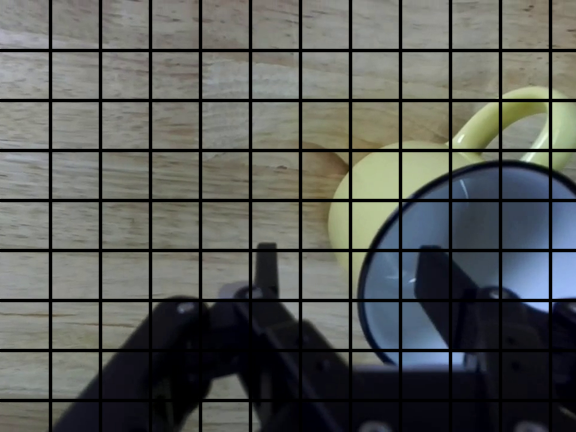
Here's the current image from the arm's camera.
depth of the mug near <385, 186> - 18.1 cm.
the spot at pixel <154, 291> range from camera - 24.8 cm.
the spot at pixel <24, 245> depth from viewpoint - 23.1 cm.
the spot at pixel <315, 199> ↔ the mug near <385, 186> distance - 6.6 cm.
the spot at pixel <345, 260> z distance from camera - 19.9 cm.
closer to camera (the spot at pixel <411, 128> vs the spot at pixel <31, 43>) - The spot at pixel <31, 43>.
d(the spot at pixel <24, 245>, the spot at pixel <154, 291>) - 7.2 cm.
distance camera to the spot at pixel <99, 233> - 23.3 cm.
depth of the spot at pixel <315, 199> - 24.2 cm.
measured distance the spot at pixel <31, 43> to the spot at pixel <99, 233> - 9.7 cm.
